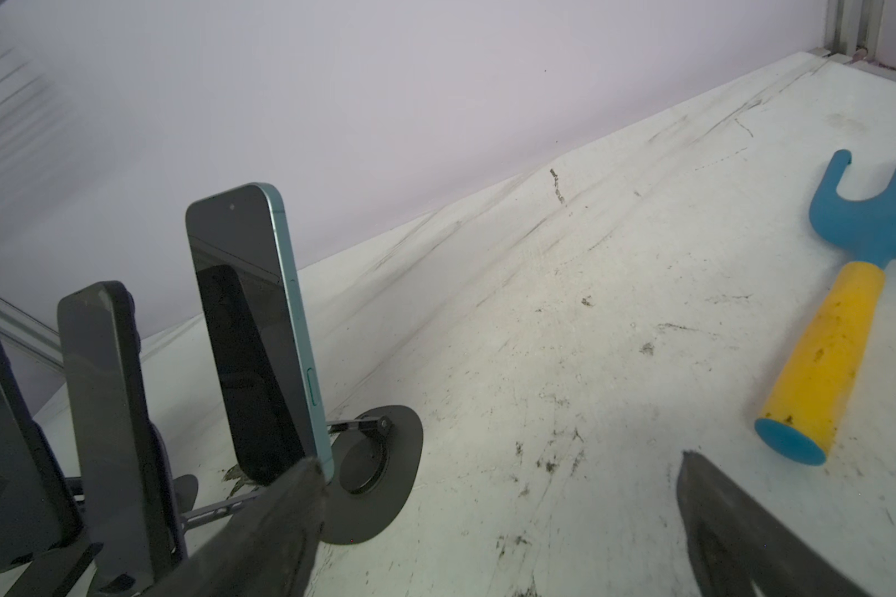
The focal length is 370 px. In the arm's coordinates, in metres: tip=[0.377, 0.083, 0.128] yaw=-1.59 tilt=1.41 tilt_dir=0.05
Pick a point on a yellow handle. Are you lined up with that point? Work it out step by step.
Yellow handle: pixel (802, 411)
Where the gripper would land if lowered vertically: below the picture
Error right in the picture ≈ 0.099 m
Error up in the picture ≈ 0.045 m
Picture right, in the arm's axes = (cos(yaw), sin(yaw)) = (cos(-1.59), sin(-1.59)) = (-0.019, -1.000)
Picture up, in the arm's axes = (-sin(yaw), cos(yaw)) = (1.000, -0.019)
Move = error right · picture right + error up · picture up = 0.099 · (-0.019, -1.000) + 0.045 · (1.000, -0.019) = (0.043, -0.100) m
Goal = tip + move = (0.377, 0.083) + (0.043, -0.100) = (0.420, -0.017) m
Distance to move = √(0.043² + (-0.100)²) = 0.109 m
Lined up (within 0.02 m)? 0.109 ≥ 0.02, so no
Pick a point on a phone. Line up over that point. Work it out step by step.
Phone: pixel (237, 222)
Where the gripper would land if lowered vertically: below the picture
Error right in the picture ≈ -0.116 m
Error up in the picture ≈ 0.112 m
Picture right, in the arm's axes = (cos(yaw), sin(yaw)) = (cos(-1.59), sin(-1.59)) = (-0.019, -1.000)
Picture up, in the arm's axes = (-sin(yaw), cos(yaw)) = (1.000, -0.019)
Move = error right · picture right + error up · picture up = -0.116 · (-0.019, -1.000) + 0.112 · (1.000, -0.019) = (0.114, 0.114) m
Goal = tip + move = (0.377, 0.083) + (0.114, 0.114) = (0.491, 0.197) m
Distance to move = √(0.114² + 0.114²) = 0.161 m
Lined up to begin with (within 0.02 m)? 0.161 ≥ 0.02, so no
